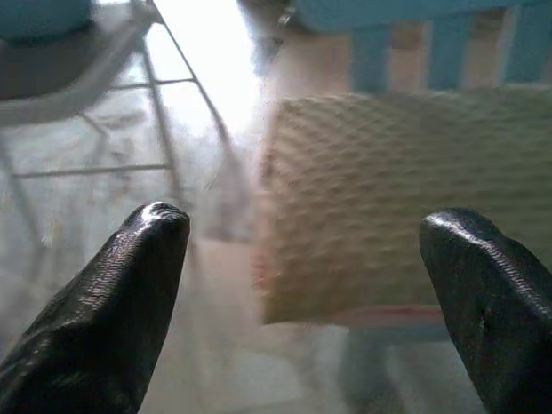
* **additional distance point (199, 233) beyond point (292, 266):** 551 mm
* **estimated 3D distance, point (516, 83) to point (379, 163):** 207 mm
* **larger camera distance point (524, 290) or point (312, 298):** point (312, 298)
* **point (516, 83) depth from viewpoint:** 398 mm
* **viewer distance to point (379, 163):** 336 mm
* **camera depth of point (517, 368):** 62 mm
